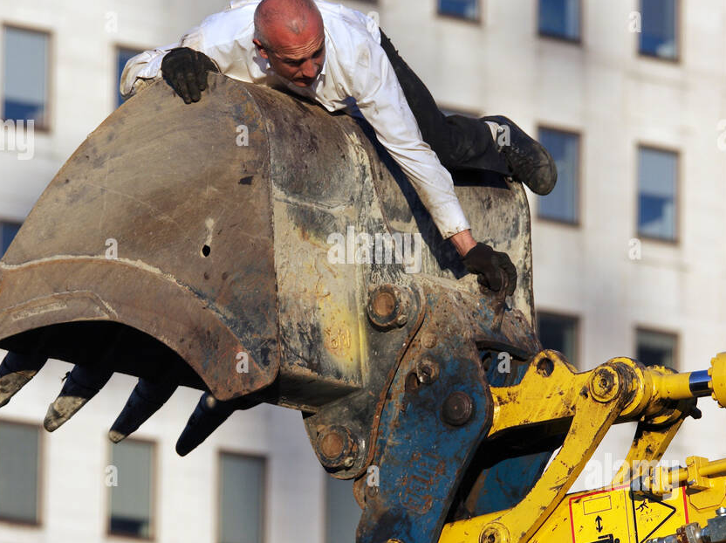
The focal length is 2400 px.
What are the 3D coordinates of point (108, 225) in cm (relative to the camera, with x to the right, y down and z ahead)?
(-119, -21, 1120)

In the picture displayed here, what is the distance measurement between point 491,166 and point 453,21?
29.4 metres

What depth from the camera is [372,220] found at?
11229 mm

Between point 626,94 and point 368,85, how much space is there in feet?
106

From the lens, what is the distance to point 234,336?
1056 centimetres

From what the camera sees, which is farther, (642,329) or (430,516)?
(642,329)

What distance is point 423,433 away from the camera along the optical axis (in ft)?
35.2

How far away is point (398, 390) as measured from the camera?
10.9m

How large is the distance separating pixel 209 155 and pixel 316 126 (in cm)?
54

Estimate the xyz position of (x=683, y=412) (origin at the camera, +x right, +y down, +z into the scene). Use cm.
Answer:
(140, 61, 1047)

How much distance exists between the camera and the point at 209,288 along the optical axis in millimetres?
10737

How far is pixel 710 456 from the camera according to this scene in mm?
42291

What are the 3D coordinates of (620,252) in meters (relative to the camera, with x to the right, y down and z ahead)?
(4.57, -0.33, 42.51)

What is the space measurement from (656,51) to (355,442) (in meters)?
33.8

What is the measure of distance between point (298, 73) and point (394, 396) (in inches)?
61.8

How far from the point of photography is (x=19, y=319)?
1120 centimetres

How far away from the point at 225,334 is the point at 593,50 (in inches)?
1302

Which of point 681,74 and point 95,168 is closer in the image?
point 95,168

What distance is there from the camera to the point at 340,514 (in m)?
39.7

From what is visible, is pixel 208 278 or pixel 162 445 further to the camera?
pixel 162 445

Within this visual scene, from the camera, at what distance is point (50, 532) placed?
37.4 meters
